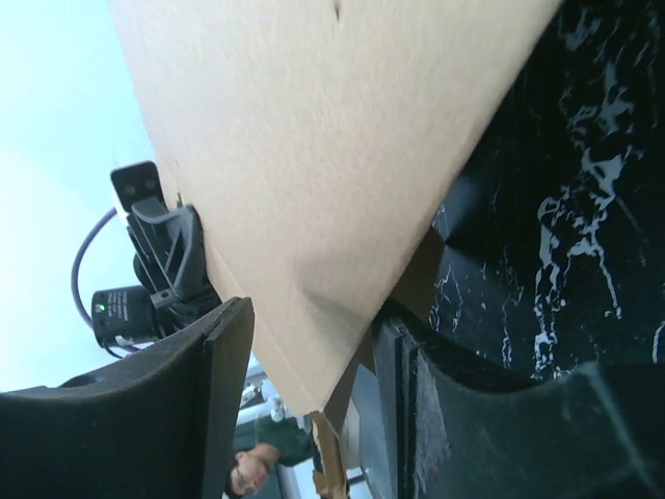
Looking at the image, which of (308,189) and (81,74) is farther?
(81,74)

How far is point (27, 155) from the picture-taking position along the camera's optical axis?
0.684 meters

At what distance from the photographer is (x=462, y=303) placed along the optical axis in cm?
42.0

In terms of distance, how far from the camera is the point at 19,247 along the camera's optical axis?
2.416 ft

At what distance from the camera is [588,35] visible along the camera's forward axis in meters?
0.236

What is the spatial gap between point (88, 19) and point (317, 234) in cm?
75.0

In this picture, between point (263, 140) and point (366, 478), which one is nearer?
point (263, 140)

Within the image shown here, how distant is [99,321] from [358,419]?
0.713 meters

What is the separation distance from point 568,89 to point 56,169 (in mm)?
777

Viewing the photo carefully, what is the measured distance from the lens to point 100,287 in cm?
79.4

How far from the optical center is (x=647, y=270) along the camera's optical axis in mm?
224

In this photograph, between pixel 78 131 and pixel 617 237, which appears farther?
pixel 78 131

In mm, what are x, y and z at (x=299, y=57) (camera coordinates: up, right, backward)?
(53, -9, -110)

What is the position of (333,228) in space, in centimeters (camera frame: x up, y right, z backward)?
(0.8, 0.0, -12.9)

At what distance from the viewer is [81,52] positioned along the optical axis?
26.40 inches

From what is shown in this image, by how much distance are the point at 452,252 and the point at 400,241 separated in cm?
33.4

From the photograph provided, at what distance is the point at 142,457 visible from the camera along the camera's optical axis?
0.073m

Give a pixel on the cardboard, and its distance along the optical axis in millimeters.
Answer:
(312, 187), 130 millimeters
